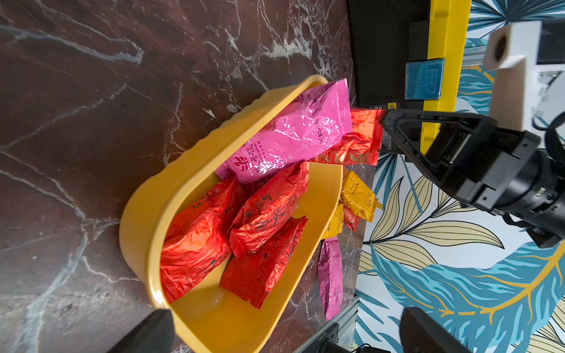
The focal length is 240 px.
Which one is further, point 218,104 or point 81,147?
point 218,104

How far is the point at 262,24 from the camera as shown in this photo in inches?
10.15

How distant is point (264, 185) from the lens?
225 mm

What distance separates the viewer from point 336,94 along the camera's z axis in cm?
21.4

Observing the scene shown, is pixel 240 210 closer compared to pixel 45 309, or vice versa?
pixel 45 309

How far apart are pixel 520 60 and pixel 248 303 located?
0.31 meters

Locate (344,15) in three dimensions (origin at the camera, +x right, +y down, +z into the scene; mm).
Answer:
(110, -264, 425)

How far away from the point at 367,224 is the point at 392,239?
0.284 ft

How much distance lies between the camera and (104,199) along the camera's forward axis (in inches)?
6.12

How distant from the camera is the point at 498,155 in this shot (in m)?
0.19

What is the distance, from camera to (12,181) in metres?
0.12

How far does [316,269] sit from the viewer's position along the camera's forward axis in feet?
1.49

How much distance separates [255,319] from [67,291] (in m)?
0.14

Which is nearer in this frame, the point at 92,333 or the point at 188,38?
the point at 92,333

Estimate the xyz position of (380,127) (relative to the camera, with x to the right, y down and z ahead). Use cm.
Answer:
(9.9, -4.6, 24.1)

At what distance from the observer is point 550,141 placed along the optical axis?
217 mm

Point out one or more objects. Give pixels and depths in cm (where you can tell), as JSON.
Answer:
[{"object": "red tea bag", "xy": [356, 142], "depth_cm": 24.6}, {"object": "box", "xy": [140, 209]}]

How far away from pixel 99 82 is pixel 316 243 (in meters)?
0.23
